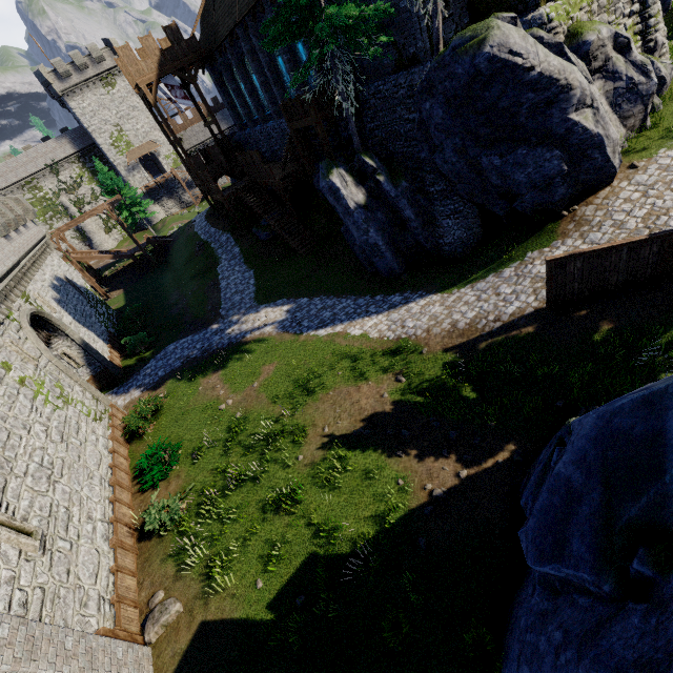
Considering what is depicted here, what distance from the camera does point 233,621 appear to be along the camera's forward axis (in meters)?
9.02

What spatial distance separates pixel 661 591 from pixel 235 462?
489 inches

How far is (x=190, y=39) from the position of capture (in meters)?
26.8

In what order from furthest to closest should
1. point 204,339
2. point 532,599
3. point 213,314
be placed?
point 213,314
point 204,339
point 532,599

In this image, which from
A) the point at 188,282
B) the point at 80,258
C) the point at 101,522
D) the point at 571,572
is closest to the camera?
the point at 571,572

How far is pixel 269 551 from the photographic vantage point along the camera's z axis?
382 inches

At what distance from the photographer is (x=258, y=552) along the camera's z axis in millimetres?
10133

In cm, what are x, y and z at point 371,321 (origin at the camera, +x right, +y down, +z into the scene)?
(173, -75, 1650)

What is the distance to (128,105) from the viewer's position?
51625mm

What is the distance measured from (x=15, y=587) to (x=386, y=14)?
21.6 m

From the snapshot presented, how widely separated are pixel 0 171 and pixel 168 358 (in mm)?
52783

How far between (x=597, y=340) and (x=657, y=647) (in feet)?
29.4

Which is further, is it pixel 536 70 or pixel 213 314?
pixel 213 314

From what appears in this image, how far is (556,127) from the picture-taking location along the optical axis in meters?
11.3

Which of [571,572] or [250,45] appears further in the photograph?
[250,45]

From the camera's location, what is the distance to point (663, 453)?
14.1 ft

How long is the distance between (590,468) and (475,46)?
12179 mm

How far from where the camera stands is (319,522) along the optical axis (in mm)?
10086

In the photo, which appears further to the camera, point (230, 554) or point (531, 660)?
point (230, 554)

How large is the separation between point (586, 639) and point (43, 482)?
1421 centimetres

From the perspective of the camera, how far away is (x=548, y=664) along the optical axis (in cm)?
498

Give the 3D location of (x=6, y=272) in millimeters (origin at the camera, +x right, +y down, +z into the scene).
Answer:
(-17007, -3282, 17359)

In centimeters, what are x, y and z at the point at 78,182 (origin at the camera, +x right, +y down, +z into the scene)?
(-4145, -2474, 5403)
